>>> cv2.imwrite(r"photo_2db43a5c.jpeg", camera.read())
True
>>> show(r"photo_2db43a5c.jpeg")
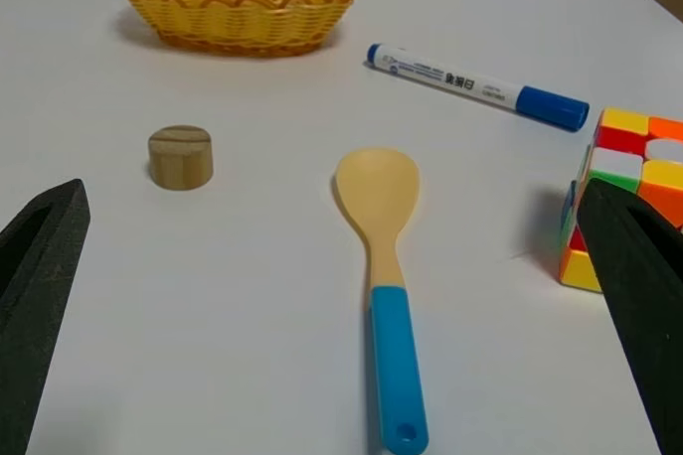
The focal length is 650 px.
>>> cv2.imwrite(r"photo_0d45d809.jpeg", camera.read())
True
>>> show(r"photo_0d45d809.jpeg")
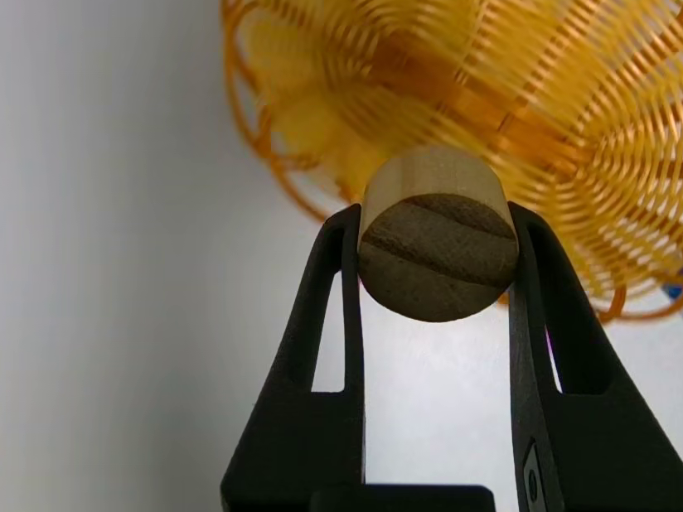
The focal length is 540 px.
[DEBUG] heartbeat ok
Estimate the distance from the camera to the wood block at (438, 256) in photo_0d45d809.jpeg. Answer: 100 millimeters
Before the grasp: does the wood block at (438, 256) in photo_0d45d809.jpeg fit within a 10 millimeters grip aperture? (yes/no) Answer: No
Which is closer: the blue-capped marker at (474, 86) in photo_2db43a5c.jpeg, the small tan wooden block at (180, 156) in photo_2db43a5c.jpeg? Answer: The small tan wooden block
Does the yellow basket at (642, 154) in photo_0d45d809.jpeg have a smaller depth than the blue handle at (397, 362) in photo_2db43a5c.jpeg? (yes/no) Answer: Yes
